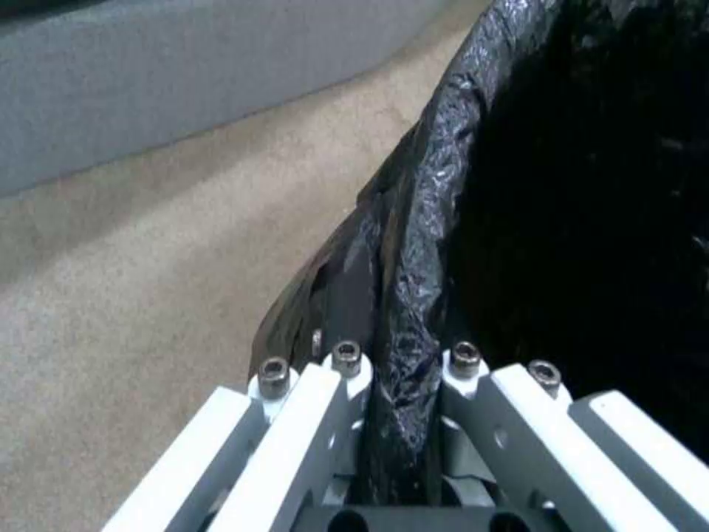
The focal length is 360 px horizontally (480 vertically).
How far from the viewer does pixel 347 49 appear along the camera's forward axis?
0.580 m

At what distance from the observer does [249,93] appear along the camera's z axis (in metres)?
0.509

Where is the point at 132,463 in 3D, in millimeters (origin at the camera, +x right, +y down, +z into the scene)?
(-224, 147, 356)

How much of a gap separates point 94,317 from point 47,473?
0.399 ft

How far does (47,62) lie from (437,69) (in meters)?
0.631

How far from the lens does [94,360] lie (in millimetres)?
383

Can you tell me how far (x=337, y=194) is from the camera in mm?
554

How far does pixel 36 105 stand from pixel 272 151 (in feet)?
0.890

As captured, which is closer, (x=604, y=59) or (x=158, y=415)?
(x=604, y=59)

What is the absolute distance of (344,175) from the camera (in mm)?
572

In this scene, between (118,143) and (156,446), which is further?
(118,143)

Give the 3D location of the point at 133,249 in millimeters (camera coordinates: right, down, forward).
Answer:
(-274, -17, 439)

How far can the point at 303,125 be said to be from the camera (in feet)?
1.927

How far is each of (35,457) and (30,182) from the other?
9.52 inches

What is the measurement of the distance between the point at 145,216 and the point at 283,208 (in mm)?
176

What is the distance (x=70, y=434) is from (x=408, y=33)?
26.91 inches

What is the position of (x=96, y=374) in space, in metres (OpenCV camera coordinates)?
(-0.276, 0.085, 0.378)

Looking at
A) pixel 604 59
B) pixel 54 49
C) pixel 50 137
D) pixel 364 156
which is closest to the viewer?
pixel 604 59

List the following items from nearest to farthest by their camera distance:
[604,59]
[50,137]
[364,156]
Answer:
[604,59] < [50,137] < [364,156]

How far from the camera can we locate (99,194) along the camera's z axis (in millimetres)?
452

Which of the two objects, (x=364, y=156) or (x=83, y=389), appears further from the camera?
(x=364, y=156)

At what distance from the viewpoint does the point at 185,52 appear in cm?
40.5

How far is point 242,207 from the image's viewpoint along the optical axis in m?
0.499
